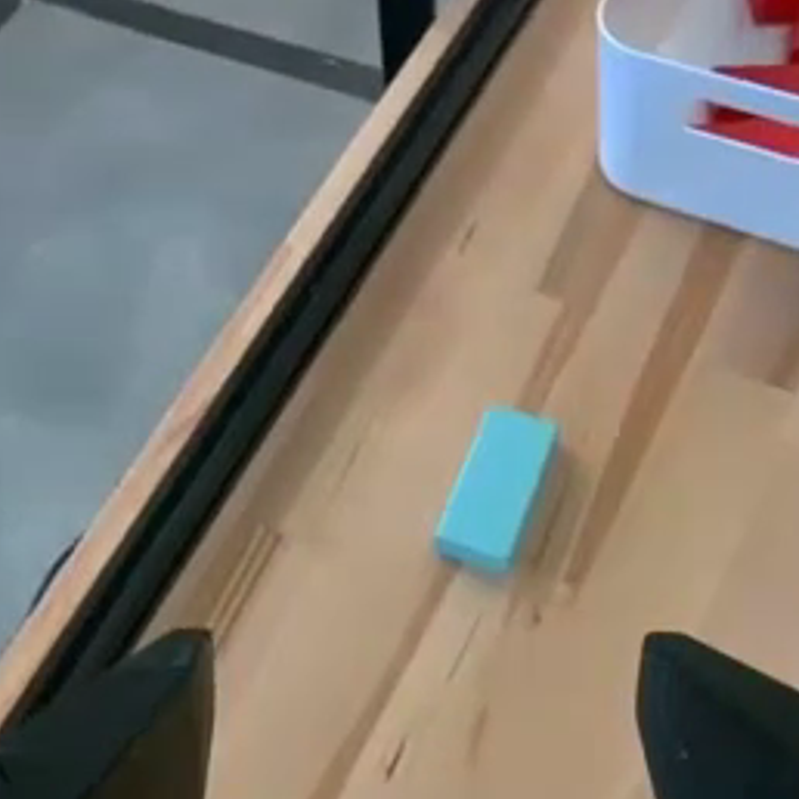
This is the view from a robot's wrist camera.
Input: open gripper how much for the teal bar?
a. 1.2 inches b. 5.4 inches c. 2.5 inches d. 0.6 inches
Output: a
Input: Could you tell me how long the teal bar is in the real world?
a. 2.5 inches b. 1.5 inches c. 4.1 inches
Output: a
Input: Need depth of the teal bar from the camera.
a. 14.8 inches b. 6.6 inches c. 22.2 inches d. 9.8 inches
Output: a
